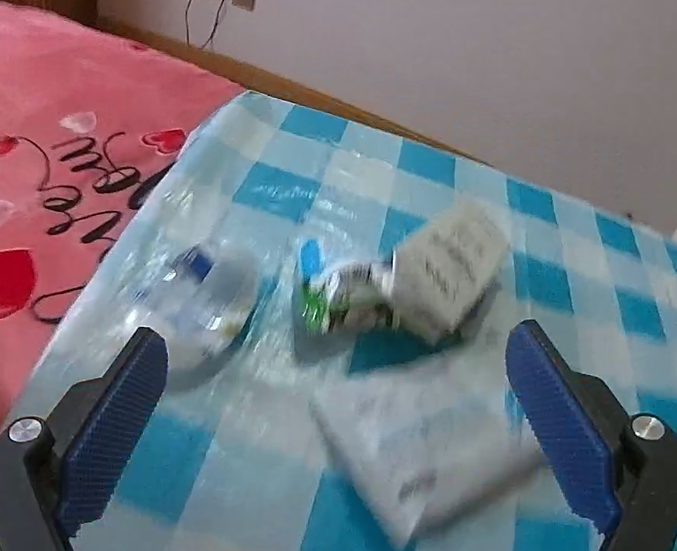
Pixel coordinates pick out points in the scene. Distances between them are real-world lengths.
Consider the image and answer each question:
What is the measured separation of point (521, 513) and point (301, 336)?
16.8 centimetres

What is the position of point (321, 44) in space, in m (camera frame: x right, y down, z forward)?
(-0.056, -0.762, 1.448)

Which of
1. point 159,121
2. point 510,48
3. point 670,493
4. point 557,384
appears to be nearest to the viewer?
point 670,493

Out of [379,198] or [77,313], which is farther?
[379,198]

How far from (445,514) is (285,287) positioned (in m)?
0.167

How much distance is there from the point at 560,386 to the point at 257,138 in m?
0.357

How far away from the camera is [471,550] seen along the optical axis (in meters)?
0.215

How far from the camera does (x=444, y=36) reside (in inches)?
50.41

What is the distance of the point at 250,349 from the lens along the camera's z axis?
0.266 meters

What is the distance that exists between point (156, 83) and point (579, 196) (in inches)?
53.91

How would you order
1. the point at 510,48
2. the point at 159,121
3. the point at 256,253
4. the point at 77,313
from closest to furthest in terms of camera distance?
the point at 77,313 → the point at 256,253 → the point at 159,121 → the point at 510,48

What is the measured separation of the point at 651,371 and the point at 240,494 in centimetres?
32.6

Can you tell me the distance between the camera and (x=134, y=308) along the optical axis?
0.848 feet

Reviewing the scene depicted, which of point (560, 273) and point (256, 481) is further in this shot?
point (560, 273)

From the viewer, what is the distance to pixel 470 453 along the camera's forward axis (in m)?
0.231

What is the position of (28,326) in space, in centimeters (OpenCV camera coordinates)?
(-26.6, 5.4, 34.8)

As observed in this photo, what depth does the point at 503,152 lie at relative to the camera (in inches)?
57.41

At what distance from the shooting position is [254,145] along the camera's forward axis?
0.388 meters

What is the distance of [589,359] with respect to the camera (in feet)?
1.057

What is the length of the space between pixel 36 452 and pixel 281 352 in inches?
8.00

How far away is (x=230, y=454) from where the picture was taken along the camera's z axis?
22.3cm

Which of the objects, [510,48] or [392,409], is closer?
[392,409]

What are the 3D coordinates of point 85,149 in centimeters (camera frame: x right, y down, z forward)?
(-30.5, -14.1, 49.9)
